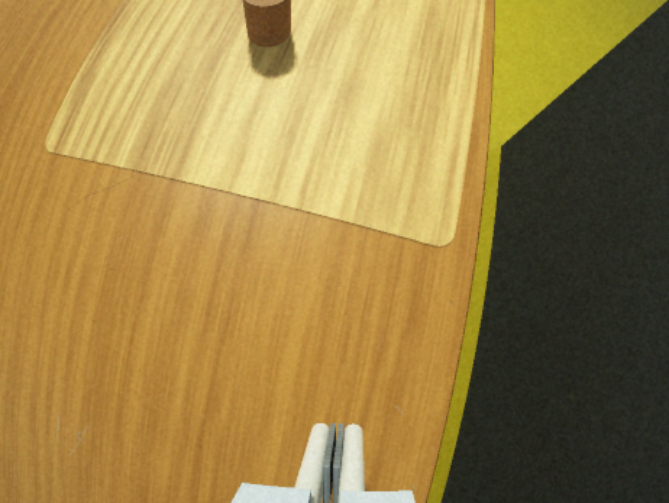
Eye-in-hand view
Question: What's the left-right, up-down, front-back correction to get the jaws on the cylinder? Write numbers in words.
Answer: five centimetres to the left, then twenty-two centimetres up, then five centimetres forward

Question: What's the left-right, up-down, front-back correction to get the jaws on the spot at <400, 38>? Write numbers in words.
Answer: four centimetres to the right, then twenty-three centimetres up, then ten centimetres forward

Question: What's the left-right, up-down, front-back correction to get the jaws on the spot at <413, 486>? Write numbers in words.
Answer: four centimetres to the right, then six centimetres down, then seven centimetres forward

